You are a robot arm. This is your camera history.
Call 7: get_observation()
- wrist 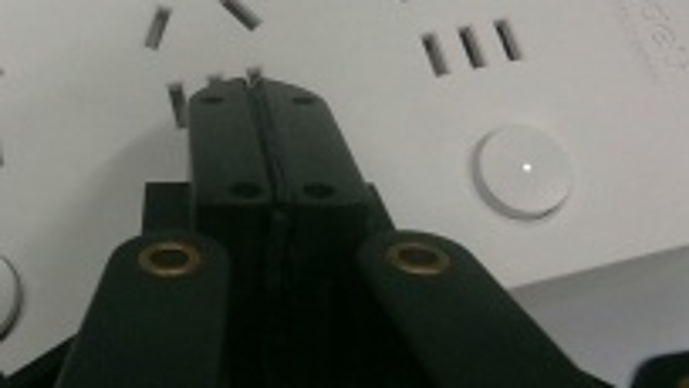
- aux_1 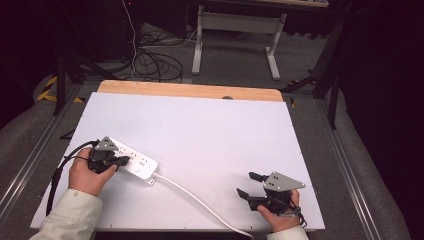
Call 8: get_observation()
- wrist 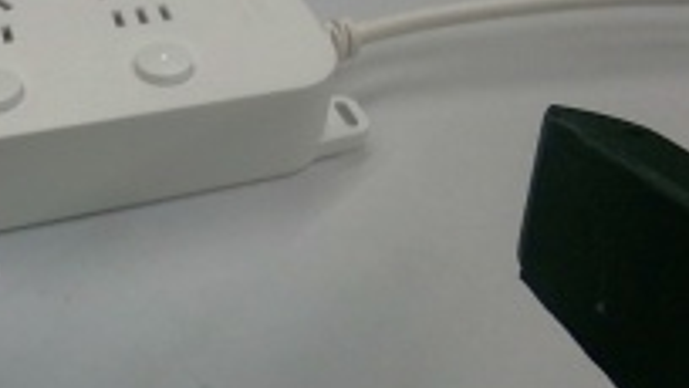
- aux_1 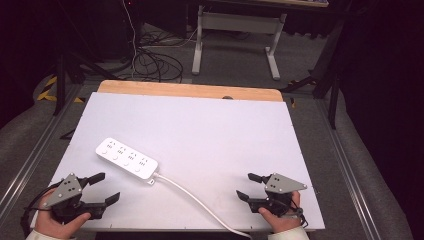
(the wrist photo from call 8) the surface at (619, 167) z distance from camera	9.4 cm
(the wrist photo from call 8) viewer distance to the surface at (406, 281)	18.7 cm
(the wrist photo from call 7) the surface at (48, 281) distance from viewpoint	10.0 cm
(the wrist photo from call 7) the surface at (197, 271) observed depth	7.3 cm
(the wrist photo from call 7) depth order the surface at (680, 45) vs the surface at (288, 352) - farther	The surface at (680, 45)
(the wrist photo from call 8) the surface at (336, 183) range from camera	20.6 cm
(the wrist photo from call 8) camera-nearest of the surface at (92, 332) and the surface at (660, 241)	The surface at (660, 241)
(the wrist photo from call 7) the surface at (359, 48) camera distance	12.2 cm
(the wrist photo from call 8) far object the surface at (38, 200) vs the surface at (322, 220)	The surface at (322, 220)
